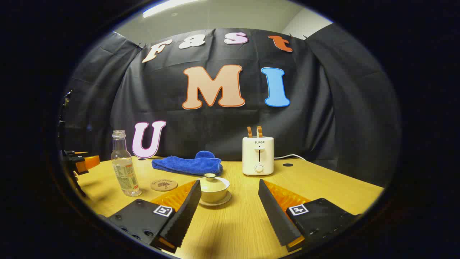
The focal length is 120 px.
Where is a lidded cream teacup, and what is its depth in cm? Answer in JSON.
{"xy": [213, 189], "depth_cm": 22.7}
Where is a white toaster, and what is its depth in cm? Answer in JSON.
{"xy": [258, 155], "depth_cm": 43.4}
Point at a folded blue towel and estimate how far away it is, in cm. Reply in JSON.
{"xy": [188, 164], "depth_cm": 49.9}
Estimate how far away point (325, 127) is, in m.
0.63
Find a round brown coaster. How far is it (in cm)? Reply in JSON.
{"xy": [164, 184], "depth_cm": 31.3}
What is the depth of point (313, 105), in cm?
65.4
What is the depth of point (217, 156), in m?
0.73
